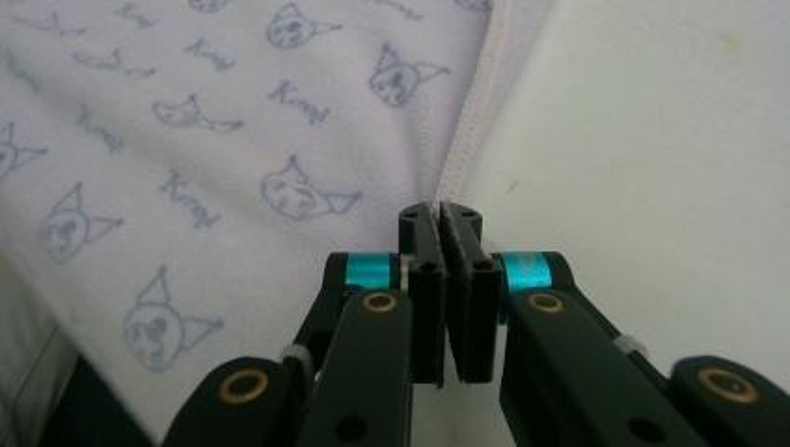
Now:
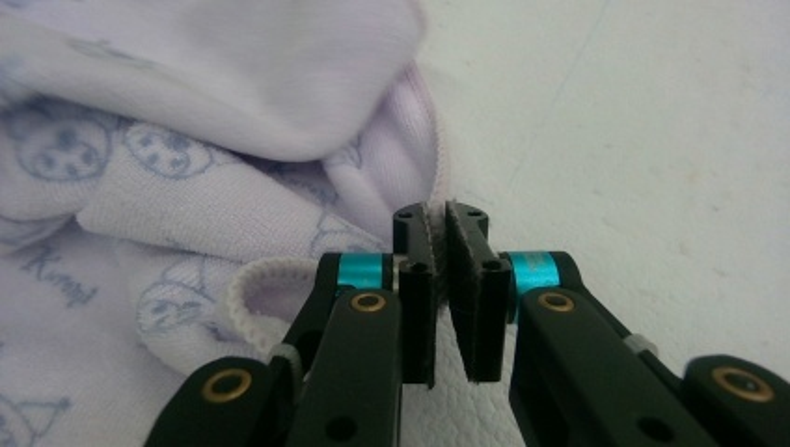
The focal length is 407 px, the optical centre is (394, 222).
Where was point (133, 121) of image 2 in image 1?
out of view
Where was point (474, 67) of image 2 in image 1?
out of view
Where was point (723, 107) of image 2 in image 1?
out of view
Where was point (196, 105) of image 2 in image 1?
out of view
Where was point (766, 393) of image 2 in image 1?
on the gripper
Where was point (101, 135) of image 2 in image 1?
out of view
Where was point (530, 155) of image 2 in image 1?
out of view
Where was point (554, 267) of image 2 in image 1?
on the gripper
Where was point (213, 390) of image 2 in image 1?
on the gripper
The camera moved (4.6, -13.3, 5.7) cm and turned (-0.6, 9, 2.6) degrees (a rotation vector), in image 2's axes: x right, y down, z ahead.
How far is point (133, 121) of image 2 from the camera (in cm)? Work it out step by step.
In image 1: out of view, so can't triangulate
Depth by eye ≈ 9.8 cm
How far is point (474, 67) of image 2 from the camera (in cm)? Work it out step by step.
In image 1: out of view, so can't triangulate
Depth by eye ≈ 16.4 cm
